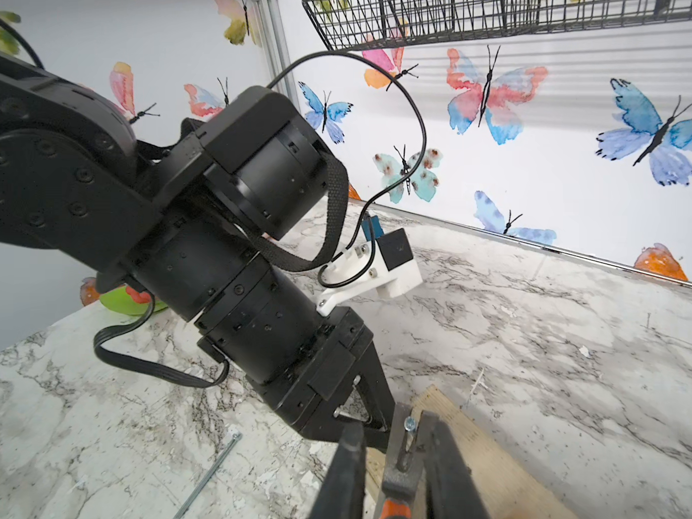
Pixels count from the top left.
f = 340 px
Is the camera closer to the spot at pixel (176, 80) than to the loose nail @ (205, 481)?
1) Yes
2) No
2

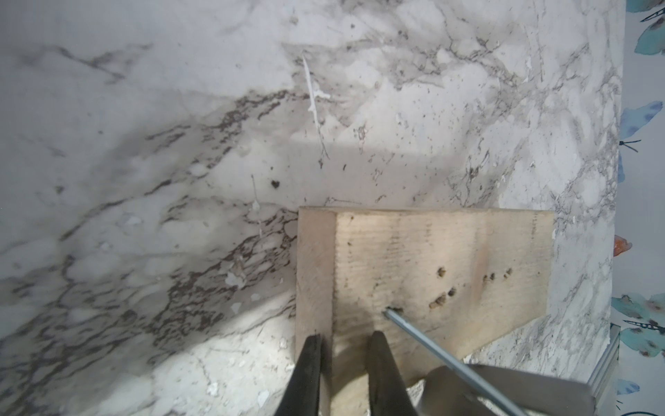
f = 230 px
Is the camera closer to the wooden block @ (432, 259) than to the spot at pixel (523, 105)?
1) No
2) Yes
2

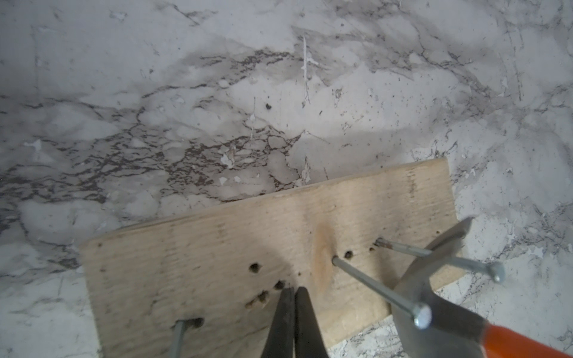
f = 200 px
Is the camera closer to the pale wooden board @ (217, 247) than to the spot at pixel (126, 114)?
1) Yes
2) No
1

